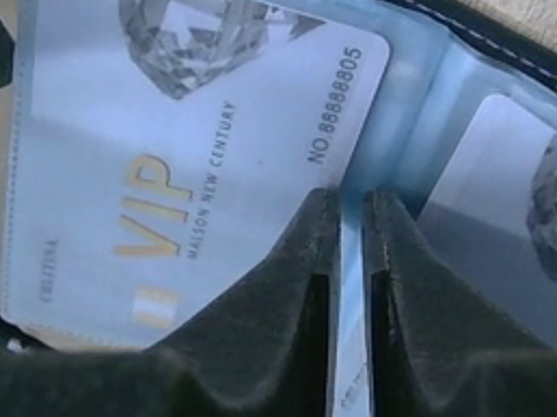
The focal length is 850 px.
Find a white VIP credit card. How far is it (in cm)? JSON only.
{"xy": [184, 104], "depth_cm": 14.2}
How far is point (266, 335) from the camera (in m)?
0.08
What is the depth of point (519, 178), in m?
0.13
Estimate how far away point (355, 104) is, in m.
0.14
